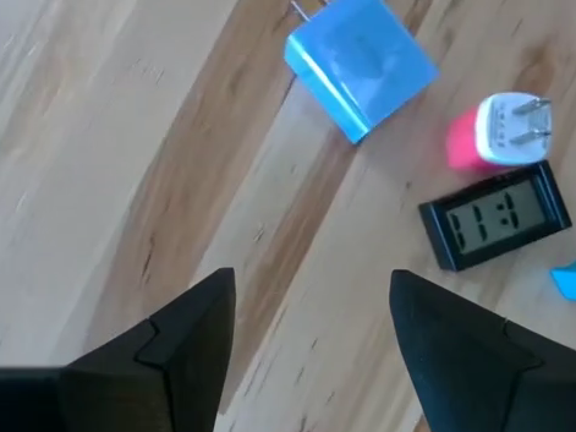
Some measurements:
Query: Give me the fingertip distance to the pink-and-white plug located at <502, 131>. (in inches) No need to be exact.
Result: The fingertips are 5 inches from the pink-and-white plug located at <502, 131>.
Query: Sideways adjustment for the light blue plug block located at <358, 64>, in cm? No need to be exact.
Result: 3 centimeters right, more or less.
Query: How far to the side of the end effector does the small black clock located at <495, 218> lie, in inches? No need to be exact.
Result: Maybe 4 inches right.
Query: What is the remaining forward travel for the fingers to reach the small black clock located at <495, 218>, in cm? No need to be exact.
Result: It's 8 centimeters.
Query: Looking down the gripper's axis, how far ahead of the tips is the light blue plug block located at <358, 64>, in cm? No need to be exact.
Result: That'd be 9 centimeters.
